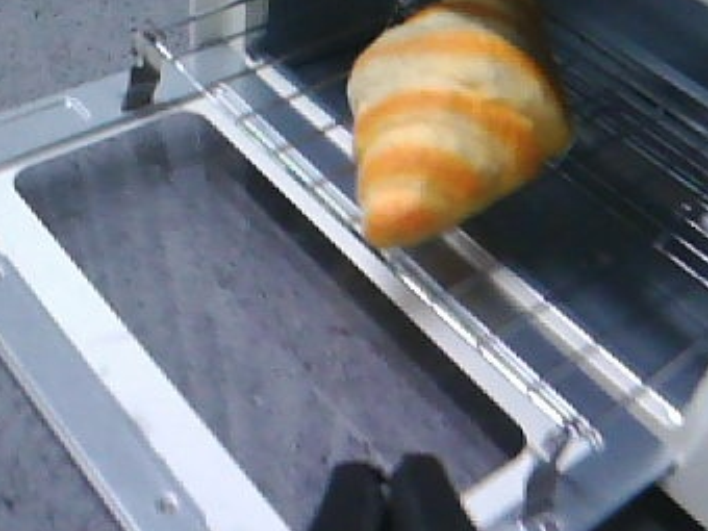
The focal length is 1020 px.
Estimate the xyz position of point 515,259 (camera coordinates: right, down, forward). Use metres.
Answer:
(0.068, -0.003, 0.424)

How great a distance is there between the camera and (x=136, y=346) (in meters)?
0.362

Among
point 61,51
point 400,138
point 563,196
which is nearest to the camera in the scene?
point 400,138

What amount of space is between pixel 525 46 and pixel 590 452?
0.477ft

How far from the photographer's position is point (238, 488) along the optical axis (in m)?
0.327

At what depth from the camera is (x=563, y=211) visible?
45.8 cm

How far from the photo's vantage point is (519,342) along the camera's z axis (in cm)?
37.6

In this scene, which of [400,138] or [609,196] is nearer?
[400,138]

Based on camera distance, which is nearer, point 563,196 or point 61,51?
point 563,196

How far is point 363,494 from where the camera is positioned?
102 mm

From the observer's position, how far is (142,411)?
0.343 m

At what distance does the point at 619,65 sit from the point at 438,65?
18.0 centimetres

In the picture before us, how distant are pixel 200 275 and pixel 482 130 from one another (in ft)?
0.485

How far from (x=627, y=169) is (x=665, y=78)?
5.1 cm

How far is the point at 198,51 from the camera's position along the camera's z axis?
47.2cm

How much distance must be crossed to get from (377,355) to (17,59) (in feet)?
0.831

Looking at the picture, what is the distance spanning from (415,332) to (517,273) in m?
0.053

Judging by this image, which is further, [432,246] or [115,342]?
[432,246]

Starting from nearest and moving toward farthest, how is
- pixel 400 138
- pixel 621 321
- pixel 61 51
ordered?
1. pixel 400 138
2. pixel 621 321
3. pixel 61 51

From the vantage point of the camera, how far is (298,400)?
394mm

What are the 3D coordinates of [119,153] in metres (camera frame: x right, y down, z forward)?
(-0.108, -0.052, 0.476)

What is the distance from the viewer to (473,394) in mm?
406

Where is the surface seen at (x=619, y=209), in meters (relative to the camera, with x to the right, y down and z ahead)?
(0.122, -0.026, 0.463)
